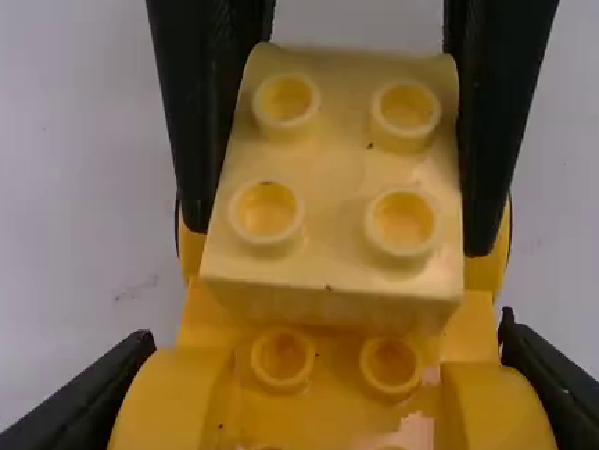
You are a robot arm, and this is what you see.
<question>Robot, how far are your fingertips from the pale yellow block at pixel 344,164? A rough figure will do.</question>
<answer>roughly 4 centimeters</answer>
